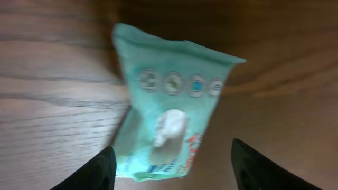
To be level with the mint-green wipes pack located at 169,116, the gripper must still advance 0.019 metres.
